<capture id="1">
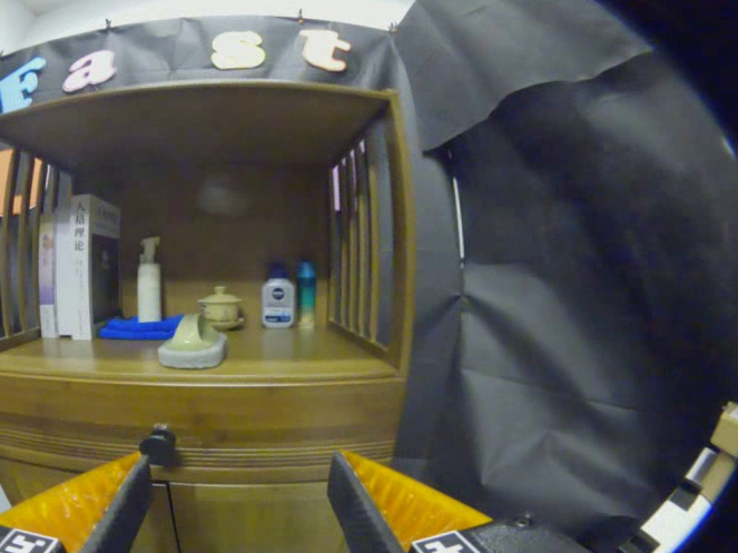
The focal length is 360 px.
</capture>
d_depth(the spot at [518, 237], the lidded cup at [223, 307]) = 309 millimeters.
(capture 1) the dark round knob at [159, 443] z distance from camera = 263 millimeters.
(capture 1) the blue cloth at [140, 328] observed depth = 474 millimeters.
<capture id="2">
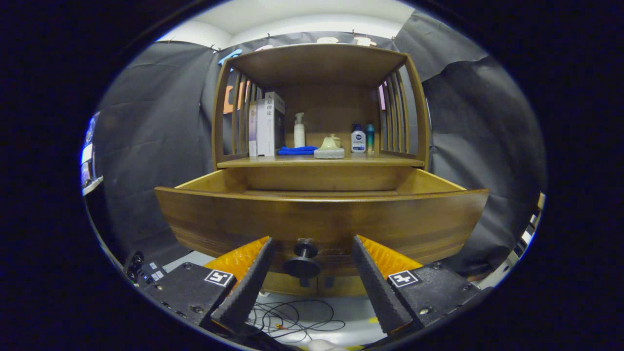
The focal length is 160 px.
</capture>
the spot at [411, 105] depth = 784 millimeters.
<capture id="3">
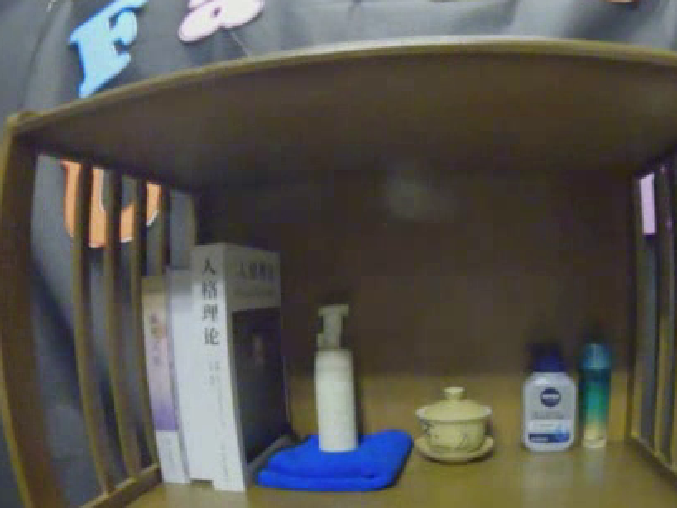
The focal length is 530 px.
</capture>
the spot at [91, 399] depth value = 428 millimeters.
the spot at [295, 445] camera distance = 598 millimeters.
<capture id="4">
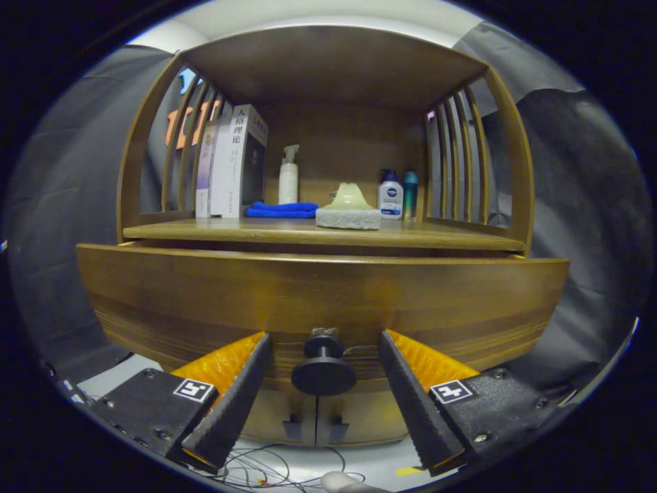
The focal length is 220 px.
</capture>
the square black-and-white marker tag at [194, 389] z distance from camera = 56 millimeters.
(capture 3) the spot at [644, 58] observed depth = 263 millimeters.
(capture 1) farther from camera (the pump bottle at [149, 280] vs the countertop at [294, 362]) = The pump bottle.
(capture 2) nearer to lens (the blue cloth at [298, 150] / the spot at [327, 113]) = The blue cloth at [298, 150].
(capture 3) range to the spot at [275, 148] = 500 millimeters.
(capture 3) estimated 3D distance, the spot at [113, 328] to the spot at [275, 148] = 246 millimeters.
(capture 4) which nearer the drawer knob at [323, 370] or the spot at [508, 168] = The drawer knob at [323, 370].
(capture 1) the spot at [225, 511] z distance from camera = 315 millimeters.
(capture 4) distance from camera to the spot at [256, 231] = 200 millimeters.
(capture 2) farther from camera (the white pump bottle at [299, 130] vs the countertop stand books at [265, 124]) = The white pump bottle.
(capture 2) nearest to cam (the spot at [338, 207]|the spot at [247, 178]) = The spot at [338, 207].
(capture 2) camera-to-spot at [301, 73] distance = 475 millimeters.
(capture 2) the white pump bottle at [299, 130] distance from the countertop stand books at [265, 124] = 155 millimeters.
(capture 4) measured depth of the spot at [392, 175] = 498 millimeters.
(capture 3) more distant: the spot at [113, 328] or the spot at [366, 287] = The spot at [366, 287].
